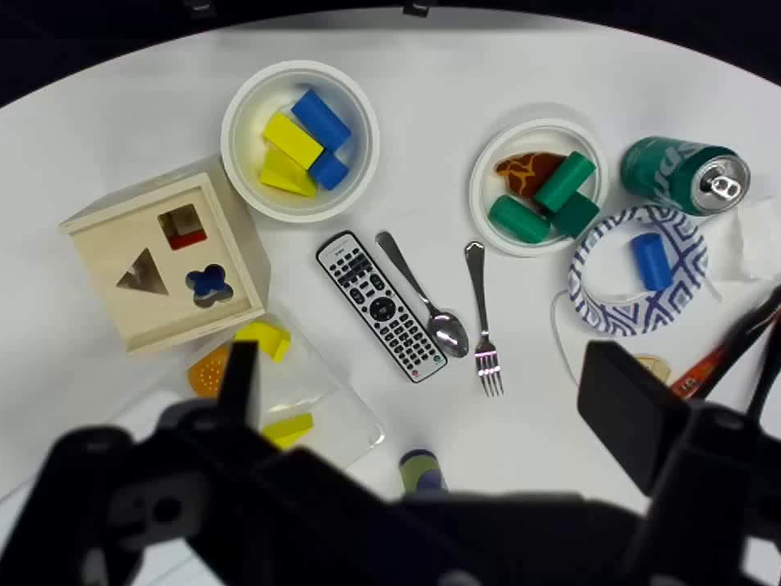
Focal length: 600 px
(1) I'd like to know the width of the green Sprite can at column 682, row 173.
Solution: 6.3 cm
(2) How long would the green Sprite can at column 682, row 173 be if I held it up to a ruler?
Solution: 12.6 cm
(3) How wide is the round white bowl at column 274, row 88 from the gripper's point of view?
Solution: 15.7 cm
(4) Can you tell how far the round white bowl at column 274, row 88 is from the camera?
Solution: 60.1 cm
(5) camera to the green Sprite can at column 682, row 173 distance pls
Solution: 55.7 cm
